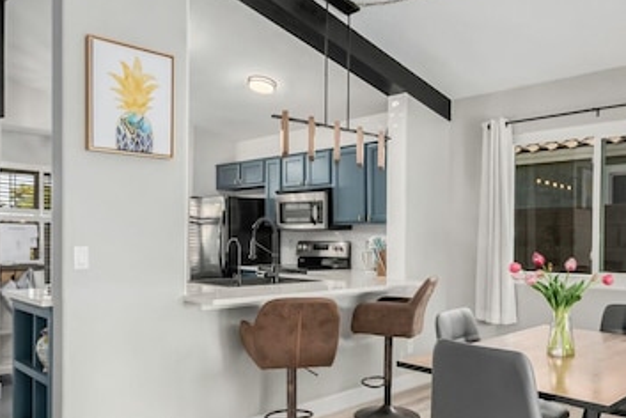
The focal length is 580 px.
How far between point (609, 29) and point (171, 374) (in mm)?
3381

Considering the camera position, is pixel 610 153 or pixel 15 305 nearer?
pixel 15 305

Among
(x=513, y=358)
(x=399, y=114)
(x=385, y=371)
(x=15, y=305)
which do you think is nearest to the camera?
(x=513, y=358)

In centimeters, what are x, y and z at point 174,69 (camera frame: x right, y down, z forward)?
(-75, -75, 316)

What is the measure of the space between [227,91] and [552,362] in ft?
12.9

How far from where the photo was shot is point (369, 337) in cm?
429

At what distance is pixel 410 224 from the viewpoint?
4628 millimetres

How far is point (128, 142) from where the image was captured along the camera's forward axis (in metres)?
2.94

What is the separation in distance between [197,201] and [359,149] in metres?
2.94

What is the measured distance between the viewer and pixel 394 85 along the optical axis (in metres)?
4.50

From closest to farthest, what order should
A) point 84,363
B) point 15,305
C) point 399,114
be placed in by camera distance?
point 84,363, point 15,305, point 399,114

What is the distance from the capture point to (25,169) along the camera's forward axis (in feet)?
18.5

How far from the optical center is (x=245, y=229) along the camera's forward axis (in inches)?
248

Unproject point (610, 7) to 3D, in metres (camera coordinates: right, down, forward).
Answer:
(1.77, -1.19, 3.49)

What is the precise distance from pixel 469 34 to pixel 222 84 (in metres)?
2.24

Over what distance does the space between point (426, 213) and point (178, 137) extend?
7.81 feet

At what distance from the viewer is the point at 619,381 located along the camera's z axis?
198 cm

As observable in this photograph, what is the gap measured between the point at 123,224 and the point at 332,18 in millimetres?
2048

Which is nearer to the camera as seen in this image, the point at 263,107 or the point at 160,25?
the point at 160,25

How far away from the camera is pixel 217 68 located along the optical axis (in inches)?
193

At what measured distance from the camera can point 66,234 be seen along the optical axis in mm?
2716

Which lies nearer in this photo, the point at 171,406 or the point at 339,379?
the point at 171,406

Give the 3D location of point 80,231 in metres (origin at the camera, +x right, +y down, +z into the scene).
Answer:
(-1.12, 0.11, 2.77)
